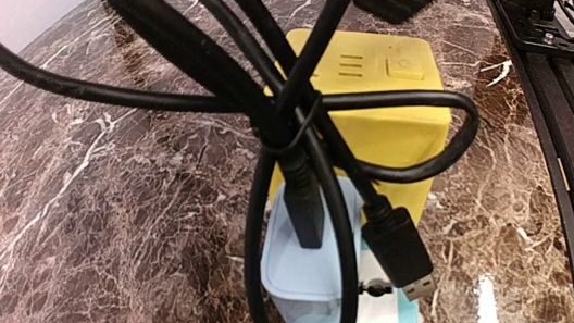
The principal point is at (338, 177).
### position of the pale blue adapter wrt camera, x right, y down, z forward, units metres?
(-0.011, 0.028, 0.102)

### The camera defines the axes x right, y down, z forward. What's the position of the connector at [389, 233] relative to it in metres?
(0.014, 0.015, 0.102)

